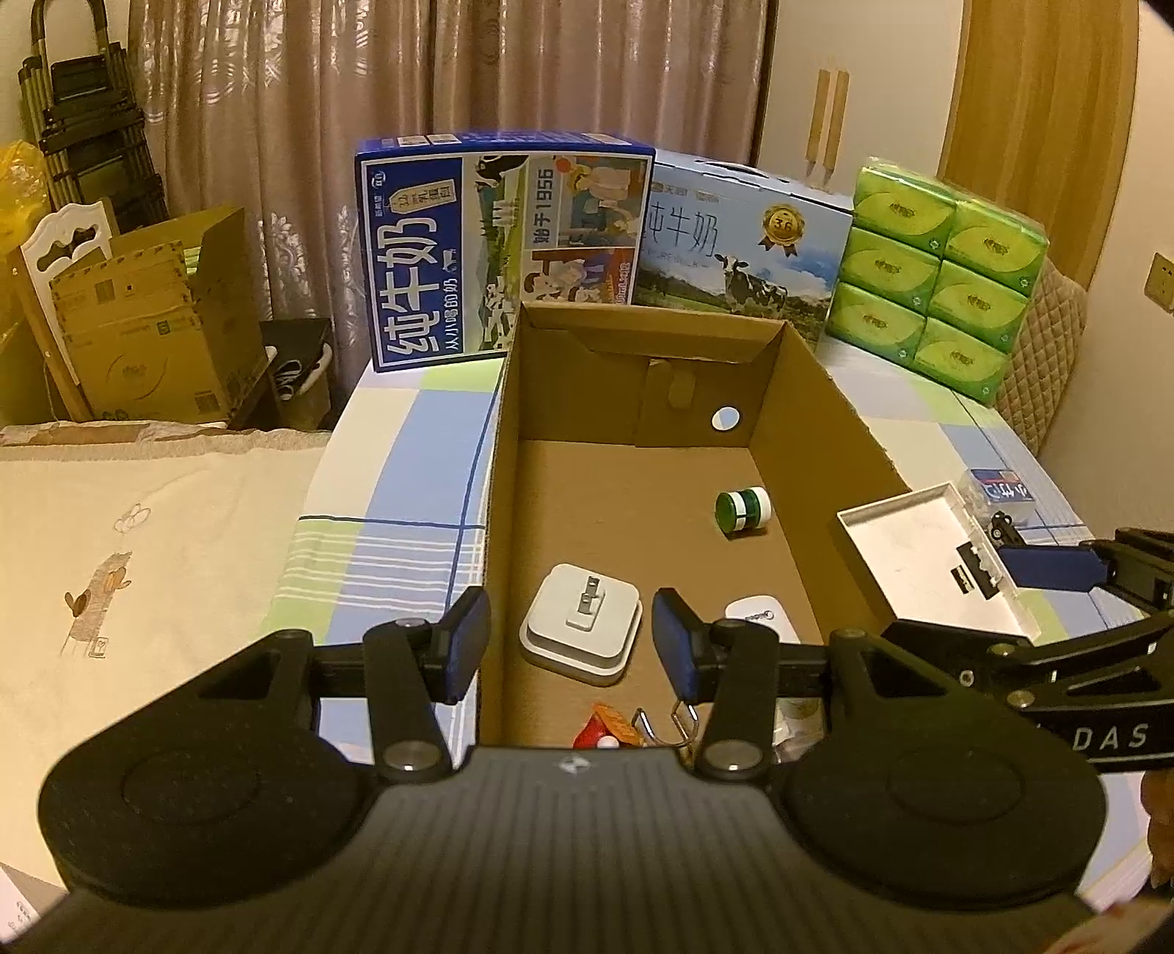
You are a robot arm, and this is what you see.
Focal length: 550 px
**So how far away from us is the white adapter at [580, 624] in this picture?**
The depth is 29.4cm.

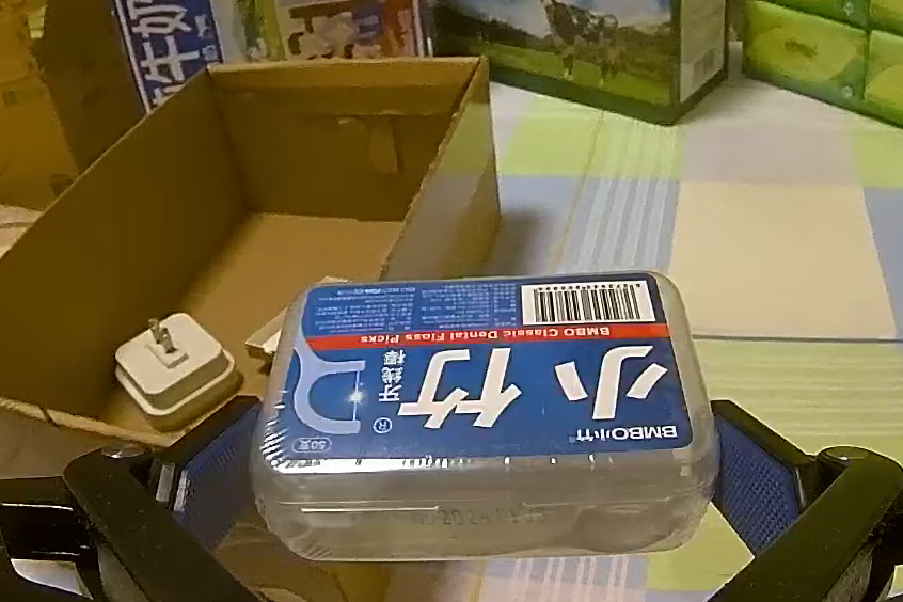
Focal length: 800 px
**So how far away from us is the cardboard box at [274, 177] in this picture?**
The depth is 59.6cm.

